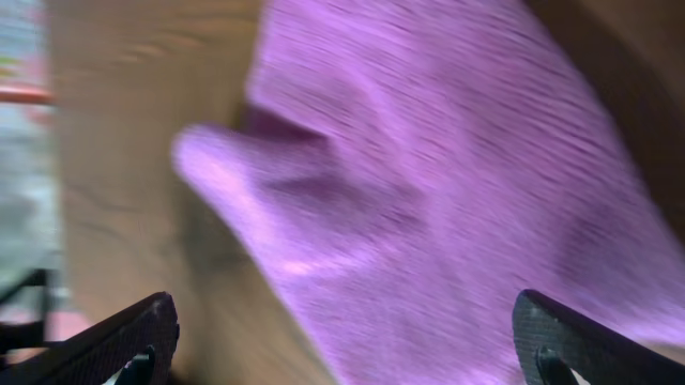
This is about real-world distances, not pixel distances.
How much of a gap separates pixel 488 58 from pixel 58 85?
2.395 feet

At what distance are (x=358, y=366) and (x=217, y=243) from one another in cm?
17.4

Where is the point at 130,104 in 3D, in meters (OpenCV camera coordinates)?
(-0.252, -0.104, 0.414)

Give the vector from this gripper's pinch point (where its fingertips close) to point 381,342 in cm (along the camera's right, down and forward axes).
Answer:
(2.6, 5.7, 11.4)

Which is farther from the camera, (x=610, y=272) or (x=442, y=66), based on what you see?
(x=442, y=66)

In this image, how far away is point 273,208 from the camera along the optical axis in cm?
22.7

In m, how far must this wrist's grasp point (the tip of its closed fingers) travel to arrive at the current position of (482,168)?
0.105

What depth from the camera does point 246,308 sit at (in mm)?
305

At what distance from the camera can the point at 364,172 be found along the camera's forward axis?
20.5 centimetres

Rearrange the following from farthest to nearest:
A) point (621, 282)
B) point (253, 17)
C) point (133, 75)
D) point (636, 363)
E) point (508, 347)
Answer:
point (133, 75) > point (253, 17) > point (508, 347) > point (621, 282) > point (636, 363)

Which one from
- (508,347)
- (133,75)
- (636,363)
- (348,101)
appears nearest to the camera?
(636,363)

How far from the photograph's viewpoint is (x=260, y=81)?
0.839 ft

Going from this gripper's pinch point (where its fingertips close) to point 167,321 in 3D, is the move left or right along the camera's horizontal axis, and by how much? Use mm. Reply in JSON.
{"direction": "left", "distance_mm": 45}

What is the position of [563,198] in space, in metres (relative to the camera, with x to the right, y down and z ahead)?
(0.094, 0.003, 0.145)

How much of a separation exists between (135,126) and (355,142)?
1.089 ft

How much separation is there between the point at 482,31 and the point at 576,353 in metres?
0.137

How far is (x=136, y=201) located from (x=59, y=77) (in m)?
0.347

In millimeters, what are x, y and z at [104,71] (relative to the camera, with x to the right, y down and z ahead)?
(-313, -160, 458)

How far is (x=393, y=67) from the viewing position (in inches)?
7.25

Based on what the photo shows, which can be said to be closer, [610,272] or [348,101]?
[610,272]

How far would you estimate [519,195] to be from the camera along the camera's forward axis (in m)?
0.155

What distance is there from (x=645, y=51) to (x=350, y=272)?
0.552ft

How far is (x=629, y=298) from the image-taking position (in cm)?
13.3

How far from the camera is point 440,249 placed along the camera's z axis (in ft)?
0.586

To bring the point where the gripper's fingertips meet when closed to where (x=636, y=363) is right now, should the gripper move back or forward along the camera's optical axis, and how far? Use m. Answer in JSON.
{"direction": "back", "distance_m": 0.036}

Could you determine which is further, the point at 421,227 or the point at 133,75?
the point at 133,75

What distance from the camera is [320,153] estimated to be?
8.69 inches
